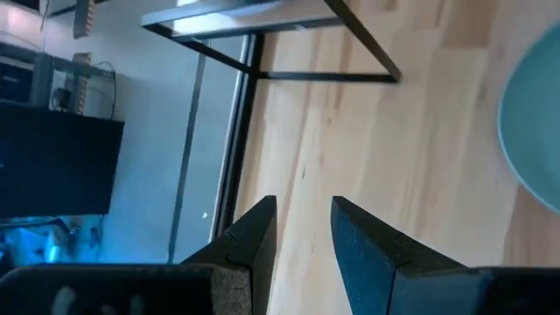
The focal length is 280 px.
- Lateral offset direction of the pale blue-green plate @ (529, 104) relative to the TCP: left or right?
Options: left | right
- right
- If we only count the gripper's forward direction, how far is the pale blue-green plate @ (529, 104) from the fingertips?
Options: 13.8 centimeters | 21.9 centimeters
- 13.8 centimeters
